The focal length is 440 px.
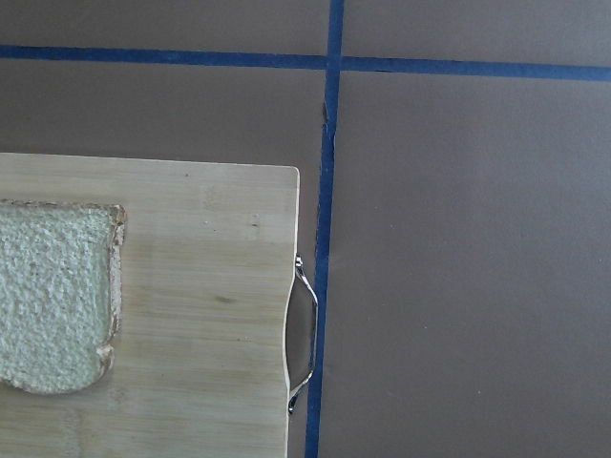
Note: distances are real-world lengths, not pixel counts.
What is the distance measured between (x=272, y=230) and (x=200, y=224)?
5.2 cm

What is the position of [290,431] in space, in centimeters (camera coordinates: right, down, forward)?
(-1.2, 15.6, 33.6)

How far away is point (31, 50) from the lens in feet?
1.106

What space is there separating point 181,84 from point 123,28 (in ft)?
0.203

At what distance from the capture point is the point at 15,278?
0.317m

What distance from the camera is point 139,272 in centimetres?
32.3

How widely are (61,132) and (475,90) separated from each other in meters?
0.313

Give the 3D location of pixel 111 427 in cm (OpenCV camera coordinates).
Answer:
(-14.5, 14.9, 32.6)

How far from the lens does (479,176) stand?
0.325 meters

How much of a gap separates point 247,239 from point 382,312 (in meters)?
0.115

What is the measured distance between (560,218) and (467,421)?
0.546 feet

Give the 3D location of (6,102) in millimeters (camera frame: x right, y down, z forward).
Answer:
(-232, -97, 339)

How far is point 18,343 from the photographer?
321 mm

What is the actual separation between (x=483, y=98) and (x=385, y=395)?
0.763ft

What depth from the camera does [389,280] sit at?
331 millimetres

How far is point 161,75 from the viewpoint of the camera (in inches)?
13.11

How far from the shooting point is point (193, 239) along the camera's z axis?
0.321 m

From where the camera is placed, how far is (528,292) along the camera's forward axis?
12.86 inches
